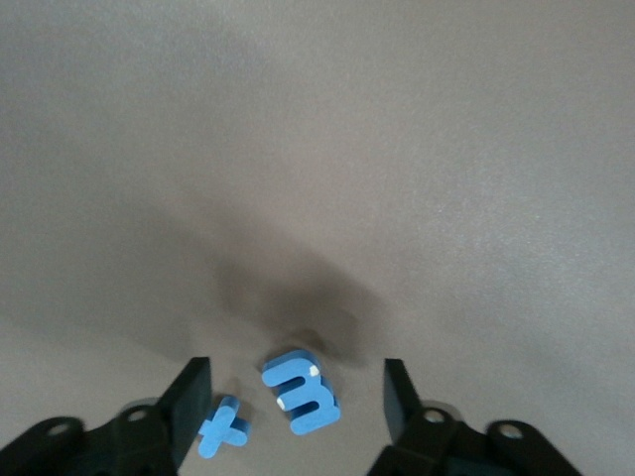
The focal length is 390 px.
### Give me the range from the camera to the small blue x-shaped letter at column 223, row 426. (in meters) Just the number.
0.169

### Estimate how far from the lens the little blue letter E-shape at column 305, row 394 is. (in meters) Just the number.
0.164

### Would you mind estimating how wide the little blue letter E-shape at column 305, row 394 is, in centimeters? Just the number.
2.3

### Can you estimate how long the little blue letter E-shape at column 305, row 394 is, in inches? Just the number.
1.4

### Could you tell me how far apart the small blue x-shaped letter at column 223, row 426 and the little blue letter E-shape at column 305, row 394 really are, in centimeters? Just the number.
4.0

